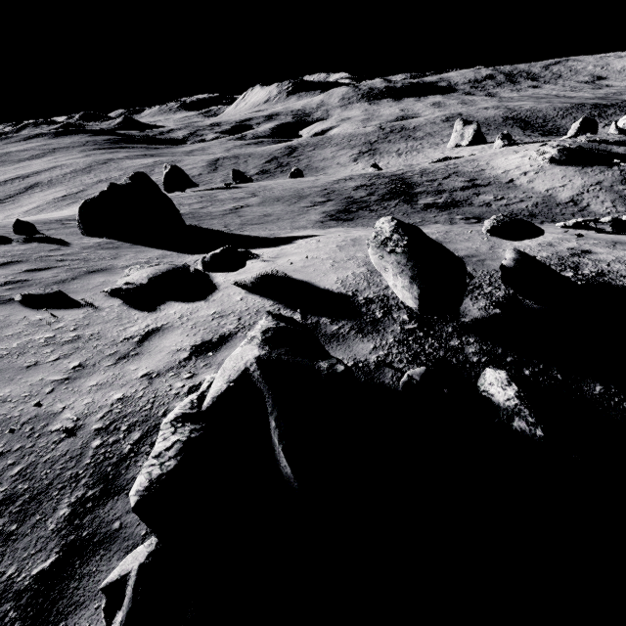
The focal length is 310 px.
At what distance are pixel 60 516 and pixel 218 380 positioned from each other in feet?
4.50

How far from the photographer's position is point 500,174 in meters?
24.1

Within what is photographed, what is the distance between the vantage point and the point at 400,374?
3191 mm

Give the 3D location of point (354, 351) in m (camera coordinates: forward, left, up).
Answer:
(3.56, -0.47, -0.44)

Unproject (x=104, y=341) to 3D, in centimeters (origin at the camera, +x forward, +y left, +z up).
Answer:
(418, 279, -38)

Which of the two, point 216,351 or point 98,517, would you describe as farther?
point 216,351

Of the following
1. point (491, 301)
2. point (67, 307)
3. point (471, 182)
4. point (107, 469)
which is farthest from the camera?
point (471, 182)

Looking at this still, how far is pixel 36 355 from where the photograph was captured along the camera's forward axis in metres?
3.81

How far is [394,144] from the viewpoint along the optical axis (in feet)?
235

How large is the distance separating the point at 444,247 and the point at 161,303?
15.4 feet

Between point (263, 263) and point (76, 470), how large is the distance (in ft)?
17.0

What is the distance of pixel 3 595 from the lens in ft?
5.92

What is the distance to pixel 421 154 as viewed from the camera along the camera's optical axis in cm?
5831

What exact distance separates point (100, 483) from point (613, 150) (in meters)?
39.0

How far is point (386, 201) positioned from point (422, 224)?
17.2ft

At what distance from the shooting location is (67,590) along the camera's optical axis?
5.95 feet

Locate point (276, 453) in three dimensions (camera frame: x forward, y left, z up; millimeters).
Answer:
(2062, 242, -925)

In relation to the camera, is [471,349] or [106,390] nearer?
[106,390]

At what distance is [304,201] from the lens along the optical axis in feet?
60.7

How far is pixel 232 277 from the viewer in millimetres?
6320

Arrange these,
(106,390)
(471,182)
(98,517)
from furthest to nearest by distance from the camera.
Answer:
1. (471,182)
2. (106,390)
3. (98,517)

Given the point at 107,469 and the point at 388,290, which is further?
the point at 388,290

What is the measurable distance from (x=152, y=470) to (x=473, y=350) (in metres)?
3.23
